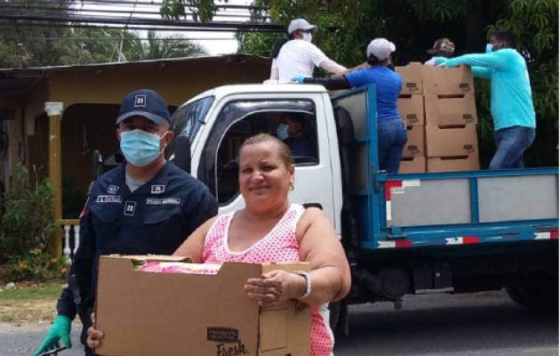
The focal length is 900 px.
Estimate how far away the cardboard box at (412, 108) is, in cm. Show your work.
Endpoints: (411, 94), (411, 125)
Actual span ≈ 25.8 cm
Apparent span = 125 - 94 = 31 px
Distance from the camera = focal length * actual span / apparent span = 900 * 25.8 / 31 = 749.0 cm
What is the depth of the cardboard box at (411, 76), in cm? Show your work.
Endpoints: (410, 62), (410, 94)
Actual span ≈ 26.6 cm
Apparent span = 94 - 62 = 32 px
Distance from the camera = focal length * actual span / apparent span = 900 * 26.6 / 32 = 748.1 cm
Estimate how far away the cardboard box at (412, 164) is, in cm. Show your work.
Endpoints: (400, 165), (426, 164)
Actual span ≈ 21.6 cm
Apparent span = sqrt((426 - 400)^2 + (165 - 164)^2) = 26 px
Distance from the camera = focal length * actual span / apparent span = 900 * 21.6 / 26 = 747.7 cm
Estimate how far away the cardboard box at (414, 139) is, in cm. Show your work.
Endpoints: (414, 125), (414, 157)
Actual span ≈ 26.0 cm
Apparent span = 157 - 125 = 32 px
Distance from the camera = focal length * actual span / apparent span = 900 * 26.0 / 32 = 731.2 cm
